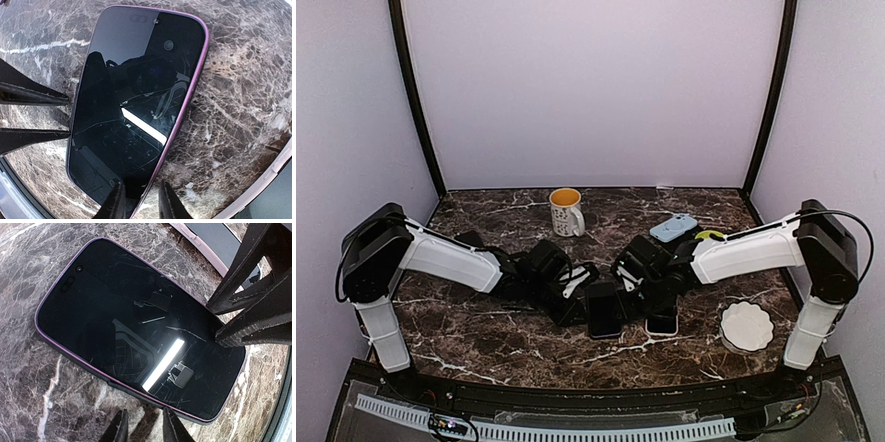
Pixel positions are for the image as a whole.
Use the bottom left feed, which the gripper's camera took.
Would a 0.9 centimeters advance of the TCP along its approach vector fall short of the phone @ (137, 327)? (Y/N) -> Y.
